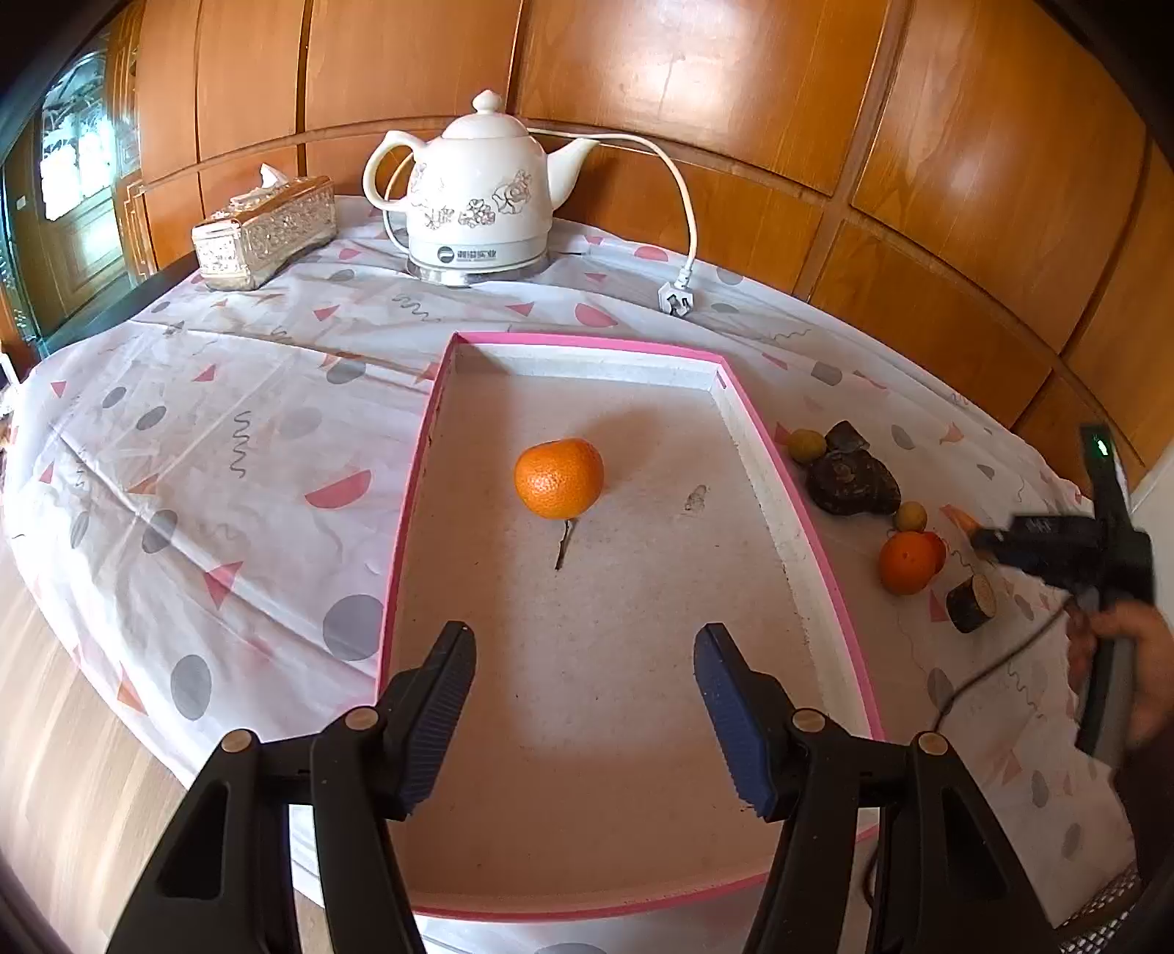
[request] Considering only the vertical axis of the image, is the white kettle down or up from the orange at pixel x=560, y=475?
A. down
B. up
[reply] B
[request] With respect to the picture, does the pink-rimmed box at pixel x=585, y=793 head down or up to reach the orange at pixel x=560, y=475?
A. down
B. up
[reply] B
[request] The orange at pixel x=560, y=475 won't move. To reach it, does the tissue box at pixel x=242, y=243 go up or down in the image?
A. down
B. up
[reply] A
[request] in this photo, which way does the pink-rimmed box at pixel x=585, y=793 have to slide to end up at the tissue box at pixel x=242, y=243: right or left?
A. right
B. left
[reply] B
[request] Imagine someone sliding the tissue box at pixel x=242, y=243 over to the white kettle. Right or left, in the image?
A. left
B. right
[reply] B
